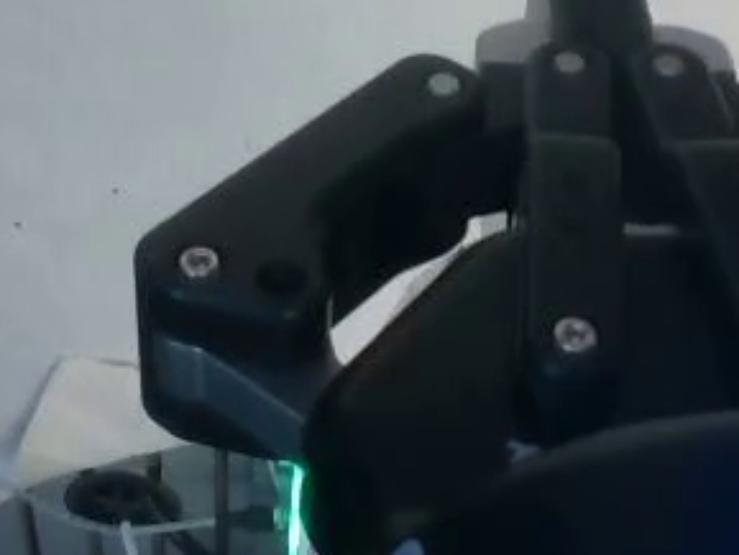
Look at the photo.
The difference in camera distance, the point at (83, 482) minus the point at (412, 34), is 23.9 cm.
From the lens, the point at (65, 167) is about 73.6 cm away.
Between the point at (52, 489) and the point at (136, 226), the more distant from the lens is the point at (52, 489).
A string stretched from the point at (308, 111) to the point at (52, 489) would measure 32.7 cm.
The point at (136, 226) and the point at (106, 126) sit about 6.6 cm from each other.
From the lens, the point at (106, 126) is about 71.6 cm away.
